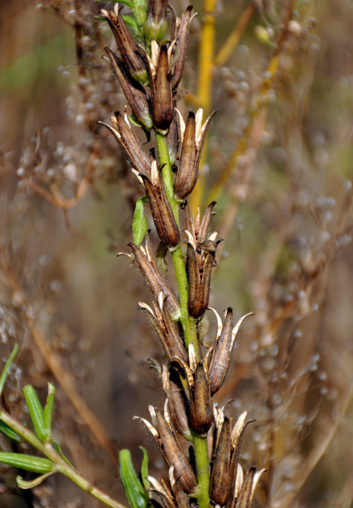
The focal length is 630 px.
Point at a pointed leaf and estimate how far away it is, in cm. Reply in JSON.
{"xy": [49, 411], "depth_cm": 21.9}
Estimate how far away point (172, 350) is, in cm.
19.3
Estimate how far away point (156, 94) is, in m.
0.190
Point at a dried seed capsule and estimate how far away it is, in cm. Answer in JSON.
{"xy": [190, 151], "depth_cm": 19.8}
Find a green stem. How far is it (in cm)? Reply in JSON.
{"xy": [186, 320], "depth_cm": 19.8}
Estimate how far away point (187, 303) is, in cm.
19.6
